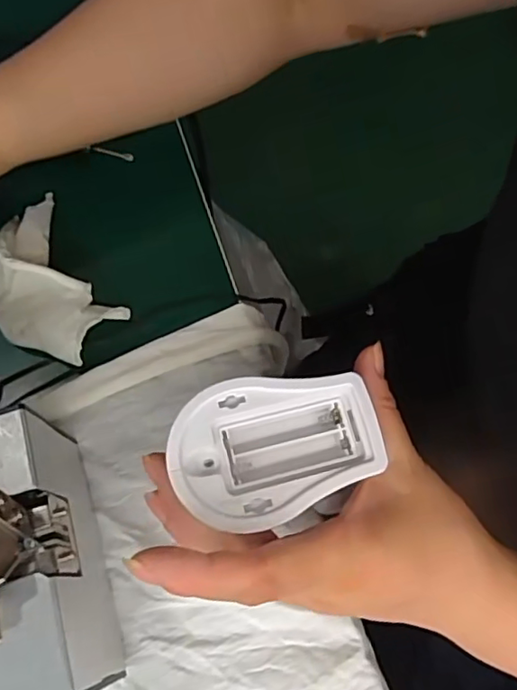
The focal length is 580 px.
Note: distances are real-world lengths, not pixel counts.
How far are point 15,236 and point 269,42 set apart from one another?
19.8 cm

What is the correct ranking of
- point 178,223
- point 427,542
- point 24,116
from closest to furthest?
point 427,542 < point 24,116 < point 178,223

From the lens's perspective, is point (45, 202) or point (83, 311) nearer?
point (83, 311)

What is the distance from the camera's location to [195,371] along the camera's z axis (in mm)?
351

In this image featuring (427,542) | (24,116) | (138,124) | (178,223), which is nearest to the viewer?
(427,542)

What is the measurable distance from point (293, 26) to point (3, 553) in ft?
0.999

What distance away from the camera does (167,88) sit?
1.117ft

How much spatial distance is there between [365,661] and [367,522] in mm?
106

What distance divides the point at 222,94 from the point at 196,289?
12.1 centimetres

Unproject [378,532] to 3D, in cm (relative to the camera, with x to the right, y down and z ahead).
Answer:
(4.9, 7.6, 23.2)

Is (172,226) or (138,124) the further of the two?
(172,226)

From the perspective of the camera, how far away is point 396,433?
0.256 meters

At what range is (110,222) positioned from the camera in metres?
0.399

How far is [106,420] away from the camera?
1.125 ft

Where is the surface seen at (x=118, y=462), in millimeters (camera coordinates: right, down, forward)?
(-81, 68, 332)

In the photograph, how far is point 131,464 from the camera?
33.1cm

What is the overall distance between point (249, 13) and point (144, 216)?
0.473 ft

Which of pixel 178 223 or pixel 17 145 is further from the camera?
pixel 178 223

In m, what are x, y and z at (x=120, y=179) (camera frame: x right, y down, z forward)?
(-0.095, -0.114, 0.399)

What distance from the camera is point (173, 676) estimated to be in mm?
289

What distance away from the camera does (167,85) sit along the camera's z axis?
339mm

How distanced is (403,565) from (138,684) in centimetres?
15.6

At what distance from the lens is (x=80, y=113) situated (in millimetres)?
335
